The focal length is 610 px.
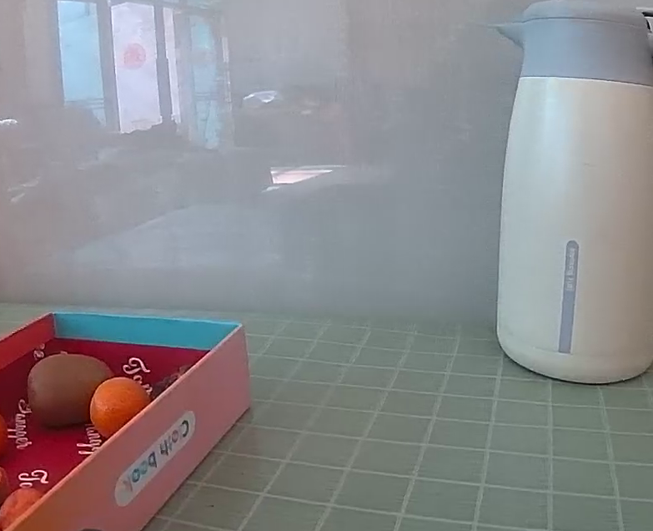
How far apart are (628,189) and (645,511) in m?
0.204

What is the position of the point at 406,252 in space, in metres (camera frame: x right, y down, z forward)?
(0.071, -0.012, 0.553)

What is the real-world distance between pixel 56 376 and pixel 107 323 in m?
0.066

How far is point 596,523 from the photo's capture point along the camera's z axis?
0.261 meters

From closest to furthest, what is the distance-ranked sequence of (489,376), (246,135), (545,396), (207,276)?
(545,396) → (489,376) → (246,135) → (207,276)

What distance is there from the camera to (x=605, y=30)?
1.171 feet

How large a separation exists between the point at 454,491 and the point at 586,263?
0.178 m

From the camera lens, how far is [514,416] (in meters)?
0.369

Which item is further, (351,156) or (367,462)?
(351,156)

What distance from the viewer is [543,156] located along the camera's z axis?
39.1 centimetres

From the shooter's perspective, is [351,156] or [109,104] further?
[109,104]

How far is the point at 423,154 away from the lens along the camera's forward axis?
0.530 metres

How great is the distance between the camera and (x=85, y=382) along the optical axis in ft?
1.208

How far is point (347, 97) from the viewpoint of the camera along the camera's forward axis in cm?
54.0

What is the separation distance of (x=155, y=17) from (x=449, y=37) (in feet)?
0.946

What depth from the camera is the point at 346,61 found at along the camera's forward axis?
1.746 ft

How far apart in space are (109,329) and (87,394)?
0.067 m

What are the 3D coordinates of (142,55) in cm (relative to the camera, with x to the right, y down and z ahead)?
(-18.4, -22.1, 59.4)

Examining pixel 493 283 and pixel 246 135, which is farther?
pixel 246 135

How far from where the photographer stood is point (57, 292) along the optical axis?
27.38 inches

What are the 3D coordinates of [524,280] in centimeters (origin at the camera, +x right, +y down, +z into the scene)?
(13.6, 0.7, 41.5)

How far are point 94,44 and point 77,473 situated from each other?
1.709 feet

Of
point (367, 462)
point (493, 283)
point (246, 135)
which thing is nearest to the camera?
point (367, 462)
